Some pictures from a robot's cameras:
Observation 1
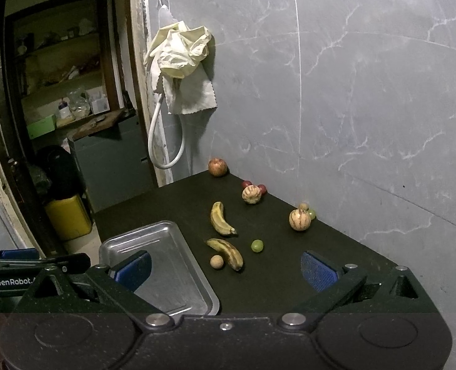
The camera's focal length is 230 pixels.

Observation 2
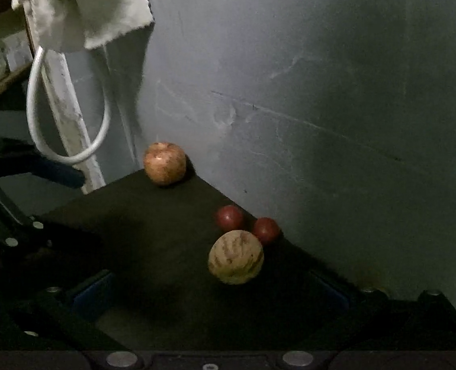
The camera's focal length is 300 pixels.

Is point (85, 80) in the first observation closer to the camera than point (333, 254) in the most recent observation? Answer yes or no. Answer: No.
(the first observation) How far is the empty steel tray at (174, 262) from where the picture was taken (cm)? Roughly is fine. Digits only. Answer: 48
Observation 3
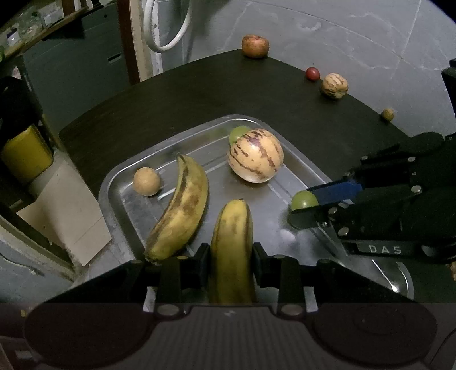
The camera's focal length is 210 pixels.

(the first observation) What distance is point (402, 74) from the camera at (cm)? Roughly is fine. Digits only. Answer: 29
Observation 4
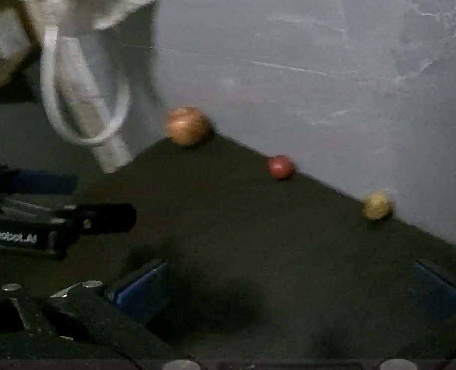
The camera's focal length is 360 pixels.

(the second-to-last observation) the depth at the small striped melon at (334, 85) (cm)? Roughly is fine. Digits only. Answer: 31
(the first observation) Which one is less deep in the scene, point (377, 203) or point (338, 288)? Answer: point (338, 288)
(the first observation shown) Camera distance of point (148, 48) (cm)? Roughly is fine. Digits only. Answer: 81
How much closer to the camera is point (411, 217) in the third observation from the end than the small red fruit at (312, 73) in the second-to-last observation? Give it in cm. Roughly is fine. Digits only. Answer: 17
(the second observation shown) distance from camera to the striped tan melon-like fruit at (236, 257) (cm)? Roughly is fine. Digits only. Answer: 26
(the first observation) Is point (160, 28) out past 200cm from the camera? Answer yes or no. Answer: No.
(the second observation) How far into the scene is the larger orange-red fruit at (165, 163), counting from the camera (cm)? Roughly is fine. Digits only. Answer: 42
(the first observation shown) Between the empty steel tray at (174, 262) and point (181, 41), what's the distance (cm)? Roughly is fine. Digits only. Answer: 66
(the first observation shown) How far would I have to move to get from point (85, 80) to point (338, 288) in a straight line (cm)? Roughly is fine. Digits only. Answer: 236
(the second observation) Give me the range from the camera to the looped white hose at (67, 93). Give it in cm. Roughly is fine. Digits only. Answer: 60
